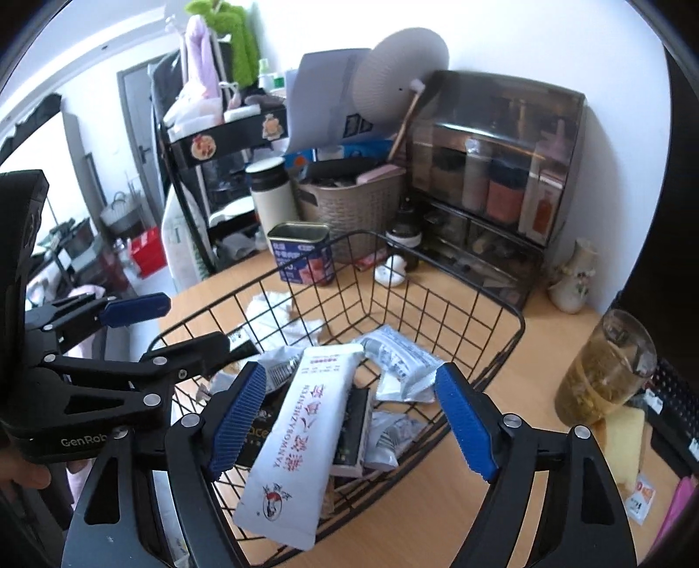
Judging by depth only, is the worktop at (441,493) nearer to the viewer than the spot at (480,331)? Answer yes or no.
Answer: yes
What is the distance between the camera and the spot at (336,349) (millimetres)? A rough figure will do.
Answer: approx. 201 mm
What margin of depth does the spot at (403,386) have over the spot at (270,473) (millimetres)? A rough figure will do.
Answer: approx. 122 mm
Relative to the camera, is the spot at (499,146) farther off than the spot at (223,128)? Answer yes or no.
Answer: no
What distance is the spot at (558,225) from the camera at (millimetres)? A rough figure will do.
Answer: approx. 261 mm
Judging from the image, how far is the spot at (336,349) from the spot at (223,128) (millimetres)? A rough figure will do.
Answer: approx. 412 mm
